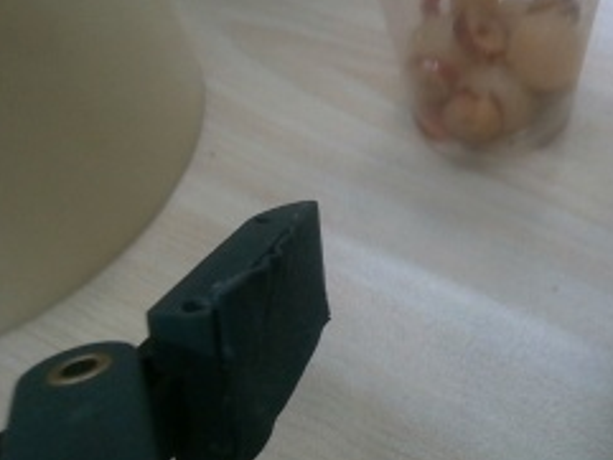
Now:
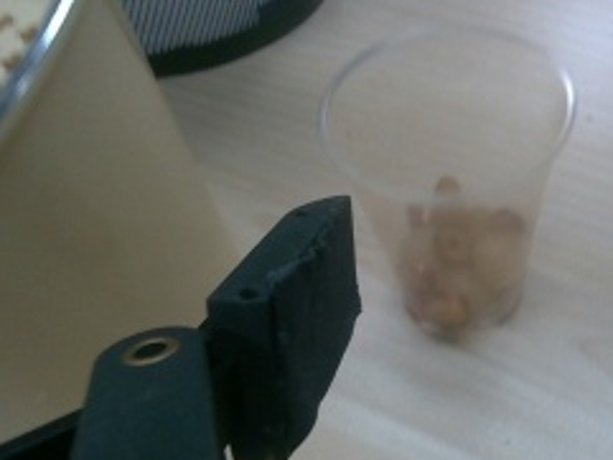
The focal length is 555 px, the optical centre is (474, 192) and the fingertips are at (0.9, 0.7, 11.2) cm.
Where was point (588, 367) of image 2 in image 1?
out of view
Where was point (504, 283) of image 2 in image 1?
[553, 83]
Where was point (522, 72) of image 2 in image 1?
out of view
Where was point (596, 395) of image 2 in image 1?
out of view
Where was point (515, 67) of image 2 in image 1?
out of view
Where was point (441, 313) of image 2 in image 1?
[464, 119]
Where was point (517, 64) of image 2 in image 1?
out of view
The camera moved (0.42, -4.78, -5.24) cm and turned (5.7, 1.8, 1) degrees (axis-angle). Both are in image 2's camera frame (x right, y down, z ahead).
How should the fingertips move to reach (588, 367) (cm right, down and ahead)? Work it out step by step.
In image 1: out of view, so can't triangulate
Depth: about 20.2 cm
Right of the camera = (x - centre x) * depth / focal length = (588 - 474) * 20.2 / 555 = 4.1 cm
Down from the camera = (y - centre y) * depth / focal length = (367 - 192) * 20.2 / 555 = 6.4 cm
From the fingertips = (right, down, depth) - fingertips = (4.1, 6.4, 20.2) - (0.9, 0.7, 11.2) = (3.2, 5.7, 9.0) cm
Between the fingers? no
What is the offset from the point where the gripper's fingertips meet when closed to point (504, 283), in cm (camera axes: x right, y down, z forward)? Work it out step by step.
In image 1: (553, 83)
Lens distortion: small
With the camera's turn undone = (553, 83) rotated by (-5.7, -1.8, -1) degrees = (533, 139)
Shift in y = 139 - 283 = -144 px
Pixels from centre = 139 - 192 = -53 px
Depth = (focal length * move down - pixels from centre * move ahead) / shift = (555 * (-4.78) - (-53) * (-5.24)) / (-144) = (-2652.9 - 277.72) / (-144) = -2930.62 / (-144) = 20.4 cm
Right of the camera = (x - centre x) * depth / focal length = (504 - 474) * 20.4 / 555 = 1.1 cm
Down from the camera = (y - centre y) * depth / focal length = (283 - 192) * 20.4 / 555 = 3.3 cm
From the fingertips = (right, down, depth) - fingertips = (1.1, 3.3, 20.4) - (0.9, 0.7, 11.2) = (0.2, 2.6, 9.2) cm
Between the fingers? no
